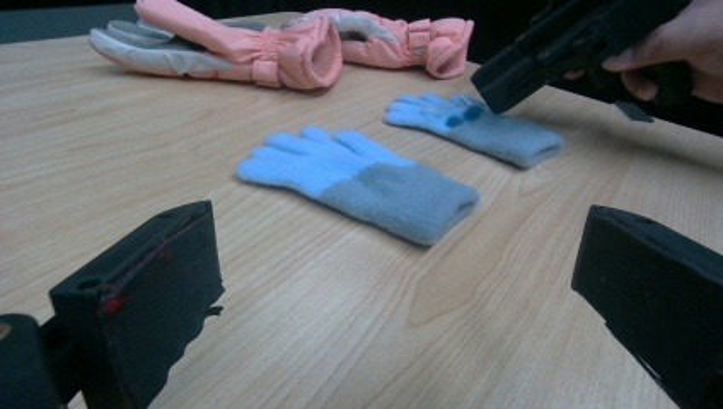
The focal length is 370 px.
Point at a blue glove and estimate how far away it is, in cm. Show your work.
Location: (338, 167)
Opposite edges: (266, 143), (466, 216)
Apparent span = sqrt((466 - 266)^2 + (216 - 143)^2) = 213 px
Real span ≈ 13.3 cm
Distance = focal length * real span / apparent span = 370 * 13.3 / 213 = 23.1 cm
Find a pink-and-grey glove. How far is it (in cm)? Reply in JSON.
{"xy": [384, 43], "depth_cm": 38.2}
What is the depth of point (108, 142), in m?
0.238
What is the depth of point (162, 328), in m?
0.070
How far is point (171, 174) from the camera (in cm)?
21.7
